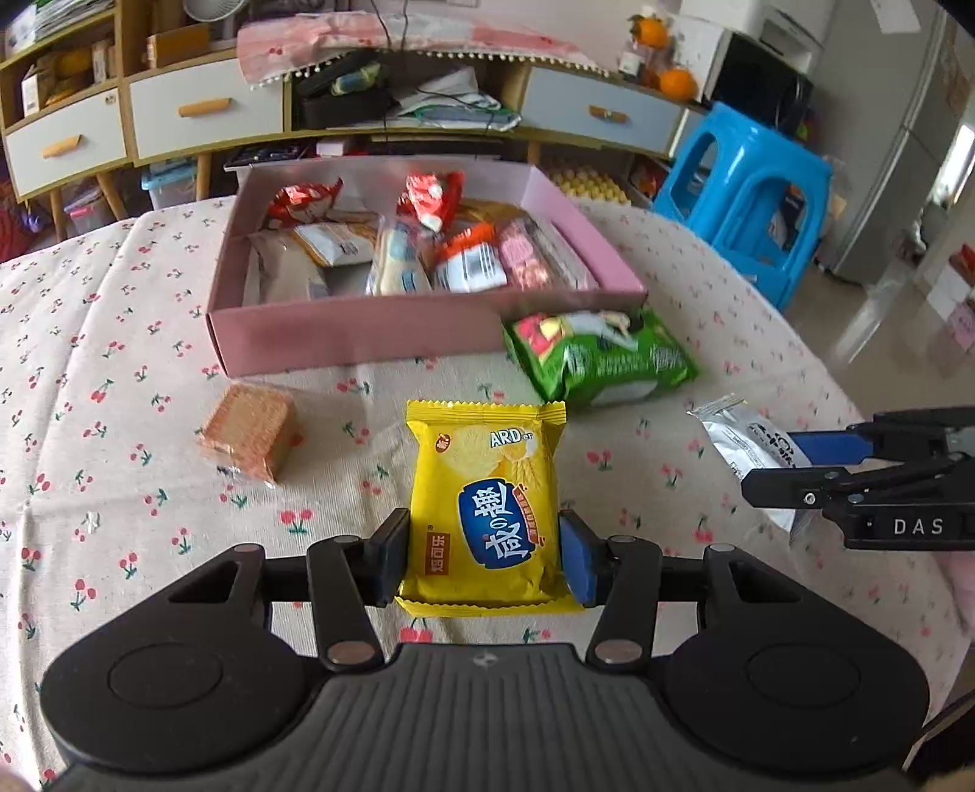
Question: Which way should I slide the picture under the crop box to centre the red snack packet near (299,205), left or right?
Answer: right

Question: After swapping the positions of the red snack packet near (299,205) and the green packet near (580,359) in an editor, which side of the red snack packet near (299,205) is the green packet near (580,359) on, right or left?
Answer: left

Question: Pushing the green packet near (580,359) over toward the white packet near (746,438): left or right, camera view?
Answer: right

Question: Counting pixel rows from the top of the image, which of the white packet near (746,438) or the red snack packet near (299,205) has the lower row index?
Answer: the red snack packet

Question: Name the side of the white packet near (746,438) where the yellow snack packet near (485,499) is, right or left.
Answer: left

